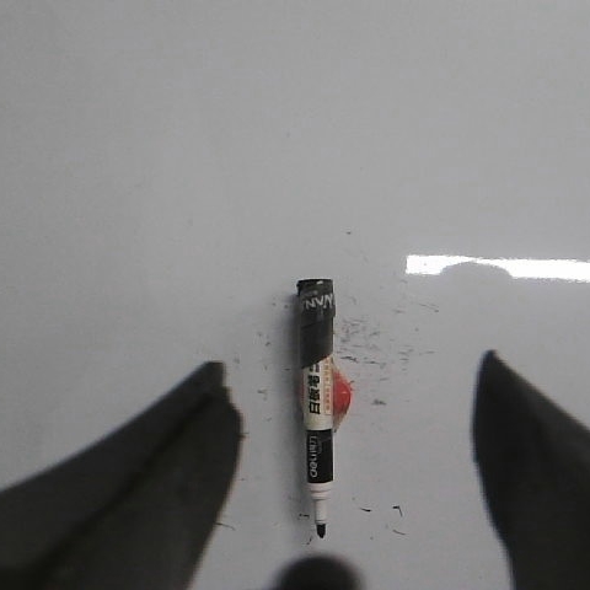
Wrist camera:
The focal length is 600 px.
<question>I'd like the distance from the camera to the board. Give it in millimeters. Just the number.</question>
<answer>353</answer>
<question>Measure the width of the black-and-white marker from the image. Give it in millimeters. Just the number.</question>
<answer>16</answer>
<question>What is the longest measurement of the black-and-white marker? Give it in millimeters. Just the number.</question>
<answer>139</answer>
